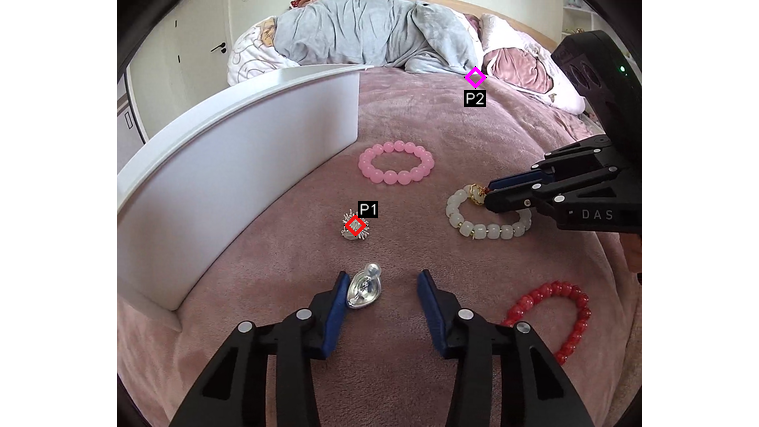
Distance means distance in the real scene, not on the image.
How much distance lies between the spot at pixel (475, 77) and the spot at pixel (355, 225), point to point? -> Roughly 0.677 m.
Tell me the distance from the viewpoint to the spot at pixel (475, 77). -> Roughly 0.471 m.
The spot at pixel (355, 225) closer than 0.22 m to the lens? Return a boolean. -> True
